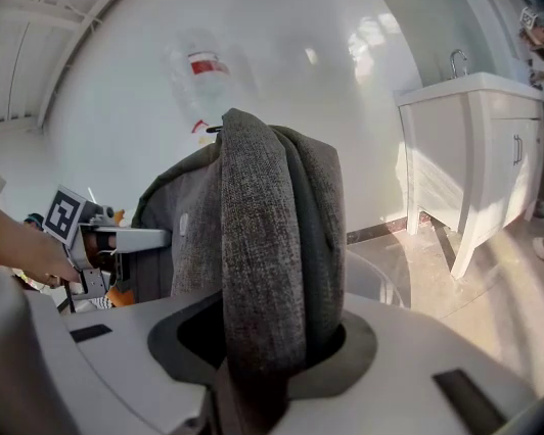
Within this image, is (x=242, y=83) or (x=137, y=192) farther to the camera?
(x=137, y=192)

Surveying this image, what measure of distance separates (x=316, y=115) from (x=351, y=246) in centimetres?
80.0

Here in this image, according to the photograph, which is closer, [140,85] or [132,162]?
[140,85]

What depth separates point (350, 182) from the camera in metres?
0.77

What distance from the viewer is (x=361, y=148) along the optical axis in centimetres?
68.9

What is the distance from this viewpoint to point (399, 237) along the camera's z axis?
0.85 m

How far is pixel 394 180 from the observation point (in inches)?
28.80

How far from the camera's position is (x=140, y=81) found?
58.3 cm

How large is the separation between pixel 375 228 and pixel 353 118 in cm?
65.1

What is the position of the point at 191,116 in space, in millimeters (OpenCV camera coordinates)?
(-315, -398, 493)

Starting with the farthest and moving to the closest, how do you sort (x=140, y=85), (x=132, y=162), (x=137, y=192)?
(x=137, y=192), (x=132, y=162), (x=140, y=85)

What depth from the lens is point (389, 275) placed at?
701mm

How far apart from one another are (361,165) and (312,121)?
0.34 metres

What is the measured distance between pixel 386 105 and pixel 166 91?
4.012 ft

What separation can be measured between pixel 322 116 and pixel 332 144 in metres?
0.14

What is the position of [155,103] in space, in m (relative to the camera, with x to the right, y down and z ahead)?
(-0.708, -0.696, 0.656)

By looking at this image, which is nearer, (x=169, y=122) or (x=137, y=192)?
(x=169, y=122)

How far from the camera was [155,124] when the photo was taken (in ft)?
2.35

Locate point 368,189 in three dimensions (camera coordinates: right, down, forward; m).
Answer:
(0.534, -0.147, 0.775)

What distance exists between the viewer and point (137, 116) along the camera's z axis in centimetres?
69.4

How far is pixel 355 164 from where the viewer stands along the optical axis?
28.69 inches

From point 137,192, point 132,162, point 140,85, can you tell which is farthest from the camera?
point 137,192

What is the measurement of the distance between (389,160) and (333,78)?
50.8 cm
